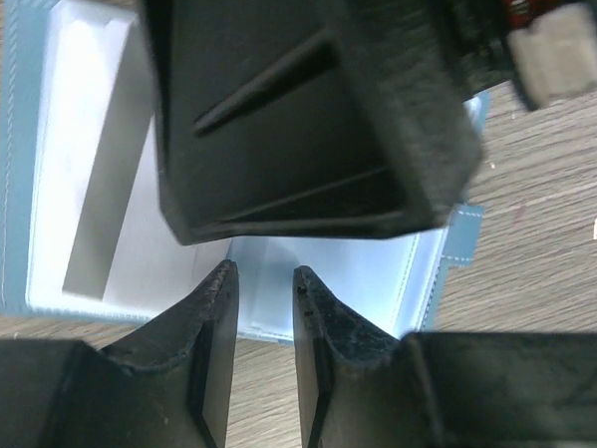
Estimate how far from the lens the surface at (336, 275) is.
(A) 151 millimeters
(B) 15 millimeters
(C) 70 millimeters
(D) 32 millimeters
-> A
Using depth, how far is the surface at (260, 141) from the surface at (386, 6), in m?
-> 0.036 meters
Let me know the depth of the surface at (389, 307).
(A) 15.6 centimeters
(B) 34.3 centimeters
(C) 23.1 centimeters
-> A
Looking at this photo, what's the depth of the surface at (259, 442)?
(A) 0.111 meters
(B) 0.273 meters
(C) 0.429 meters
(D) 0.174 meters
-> D
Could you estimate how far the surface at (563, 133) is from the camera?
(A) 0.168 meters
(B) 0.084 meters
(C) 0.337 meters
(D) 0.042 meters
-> A
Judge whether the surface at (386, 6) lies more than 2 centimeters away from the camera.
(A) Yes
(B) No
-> A
